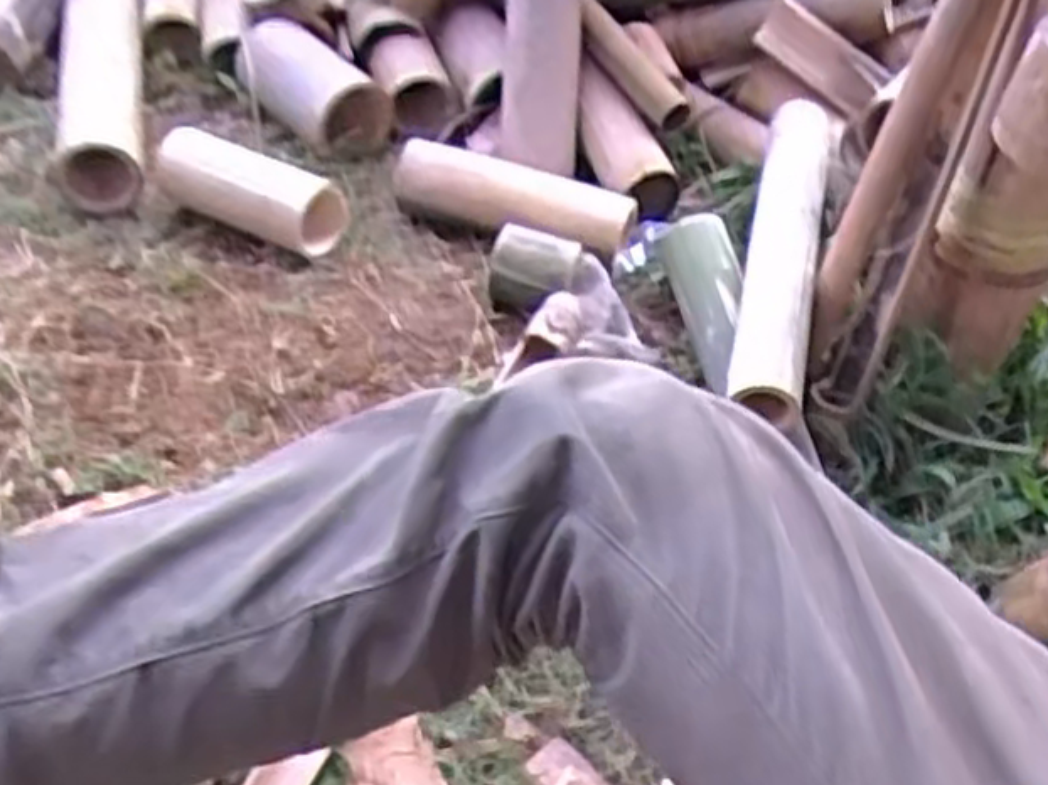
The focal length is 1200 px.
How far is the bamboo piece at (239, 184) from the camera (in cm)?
97.9
